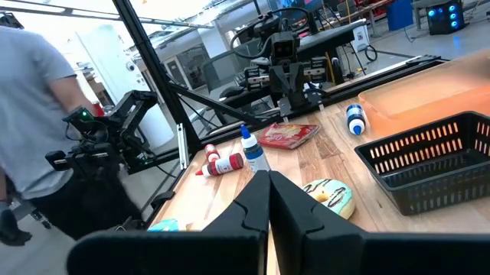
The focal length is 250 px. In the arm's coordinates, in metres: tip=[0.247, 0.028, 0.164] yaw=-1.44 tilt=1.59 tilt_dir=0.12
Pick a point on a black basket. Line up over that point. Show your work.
Black basket: at (427, 163)
Spot straight below the gripper: below the picture
Gap right in the picture: about 0.189 m
Gap up in the picture: about 0.215 m
Picture right, in the arm's axes = (cos(yaw), sin(yaw)) = (cos(-1.44), sin(-1.44)) = (0.130, -0.991)
Picture up, in the arm's axes = (-sin(yaw), cos(yaw)) = (0.991, 0.130)
Move = gap right * picture right + gap up * picture up = 0.189 * (0.130, -0.991) + 0.215 * (0.991, 0.130) = (0.238, -0.159) m
Target = tip + move = (0.247, 0.028) + (0.238, -0.159) = (0.485, -0.131) m
Length of the move = sqrt(0.238^2 + (-0.159)^2) = 0.286 m
Lined up before moving (within 0.02 m)? 0.286 >= 0.02, so no
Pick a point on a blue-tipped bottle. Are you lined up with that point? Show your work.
Blue-tipped bottle: at (356, 121)
Spot straight below the gripper: below the picture
Gap right in the picture: about 0.164 m
Gap up in the picture: about 0.380 m
Picture right, in the arm's axes = (cos(yaw), sin(yaw)) = (cos(-1.44), sin(-1.44)) = (0.130, -0.991)
Picture up, in the arm's axes = (-sin(yaw), cos(yaw)) = (0.991, 0.130)
Move = gap right * picture right + gap up * picture up = 0.164 * (0.130, -0.991) + 0.380 * (0.991, 0.130) = (0.398, -0.113) m
Target = tip + move = (0.247, 0.028) + (0.398, -0.113) = (0.645, -0.085) m
Length of the move = sqrt(0.398^2 + (-0.113)^2) = 0.414 m
Lined up (within 0.02 m)? 0.414 >= 0.02, so no
